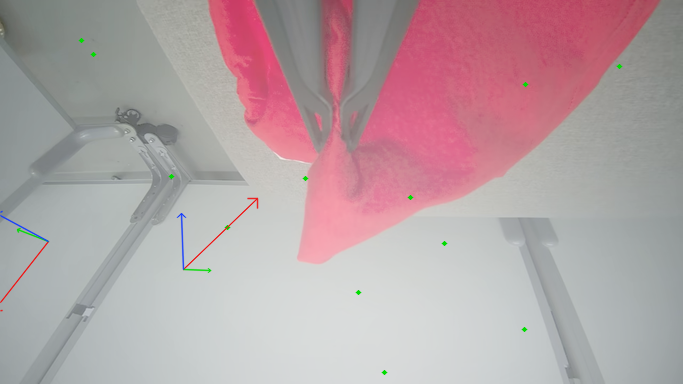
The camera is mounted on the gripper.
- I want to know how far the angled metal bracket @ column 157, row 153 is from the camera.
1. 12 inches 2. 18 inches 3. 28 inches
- 3
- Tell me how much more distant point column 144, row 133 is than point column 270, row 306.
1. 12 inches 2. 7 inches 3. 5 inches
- 3
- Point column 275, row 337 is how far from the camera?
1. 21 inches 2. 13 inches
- 1
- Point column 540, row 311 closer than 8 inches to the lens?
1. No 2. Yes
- 1
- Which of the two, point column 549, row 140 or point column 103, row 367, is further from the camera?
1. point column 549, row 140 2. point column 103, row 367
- 2
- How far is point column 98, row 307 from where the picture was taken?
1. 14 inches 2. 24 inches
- 2
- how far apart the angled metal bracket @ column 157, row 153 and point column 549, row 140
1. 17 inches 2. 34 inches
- 2
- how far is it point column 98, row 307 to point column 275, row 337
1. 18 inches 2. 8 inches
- 1
